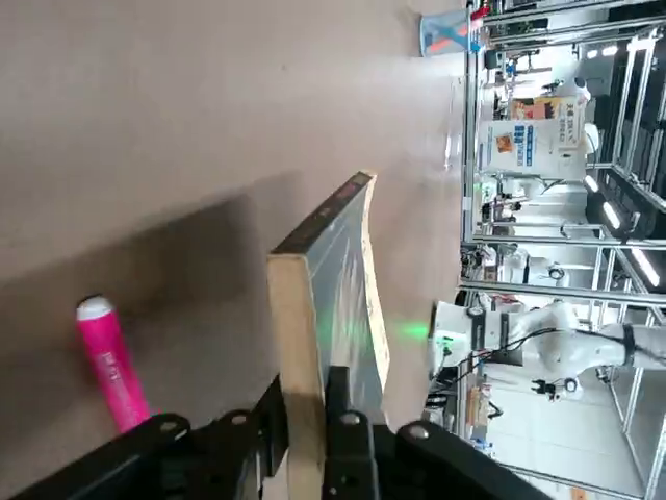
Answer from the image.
Can the camera see the table right now?
Yes
What's the z-distance of the spot at [292, 308] from the camera?
122 millimetres
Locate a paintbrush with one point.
No paintbrush visible
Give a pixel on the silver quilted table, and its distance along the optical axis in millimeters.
Not in this picture
